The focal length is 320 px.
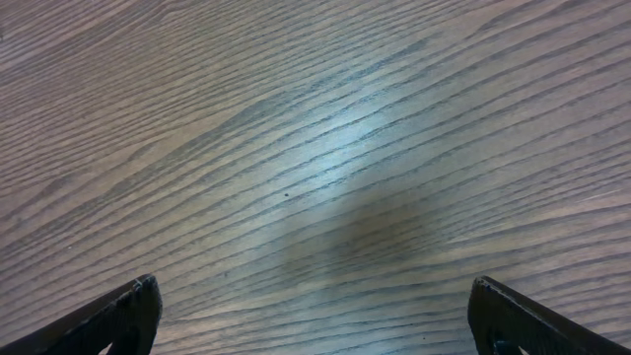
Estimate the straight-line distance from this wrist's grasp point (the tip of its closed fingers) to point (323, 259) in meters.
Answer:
0.105

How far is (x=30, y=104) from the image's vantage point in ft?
0.770

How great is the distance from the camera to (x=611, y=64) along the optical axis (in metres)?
0.176

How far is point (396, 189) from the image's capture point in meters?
0.192

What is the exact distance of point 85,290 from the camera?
22.4cm

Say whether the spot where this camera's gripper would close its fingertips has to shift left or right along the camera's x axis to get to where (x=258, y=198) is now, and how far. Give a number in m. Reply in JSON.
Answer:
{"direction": "left", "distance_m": 0.034}

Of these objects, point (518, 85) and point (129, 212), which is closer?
point (518, 85)

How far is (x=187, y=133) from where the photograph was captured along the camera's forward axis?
21.4 centimetres

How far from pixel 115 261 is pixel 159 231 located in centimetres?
4.0

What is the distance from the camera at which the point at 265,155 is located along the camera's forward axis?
0.674ft

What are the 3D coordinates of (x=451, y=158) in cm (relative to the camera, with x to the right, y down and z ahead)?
(8.1, -1.1, 18.8)

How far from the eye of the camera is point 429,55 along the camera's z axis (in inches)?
7.51

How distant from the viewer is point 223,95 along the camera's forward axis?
211 mm

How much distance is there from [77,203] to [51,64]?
10.4 cm

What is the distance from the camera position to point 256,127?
8.14 inches

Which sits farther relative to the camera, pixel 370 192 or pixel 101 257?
pixel 101 257

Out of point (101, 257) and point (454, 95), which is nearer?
point (454, 95)

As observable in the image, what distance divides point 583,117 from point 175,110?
0.247 m

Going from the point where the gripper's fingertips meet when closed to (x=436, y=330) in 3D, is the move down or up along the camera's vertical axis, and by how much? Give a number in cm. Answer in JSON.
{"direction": "down", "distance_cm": 5.6}

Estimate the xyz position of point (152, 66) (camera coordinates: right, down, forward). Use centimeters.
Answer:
(-11.1, -7.6, 21.9)

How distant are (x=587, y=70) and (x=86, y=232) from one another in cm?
33.3

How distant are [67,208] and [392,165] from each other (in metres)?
0.229

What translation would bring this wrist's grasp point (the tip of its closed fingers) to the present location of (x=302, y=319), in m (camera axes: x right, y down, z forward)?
(-0.006, 0.055, 0.105)

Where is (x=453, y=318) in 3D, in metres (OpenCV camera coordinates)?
(0.082, 0.083, 0.186)

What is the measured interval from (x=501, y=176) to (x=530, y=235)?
1.46 inches
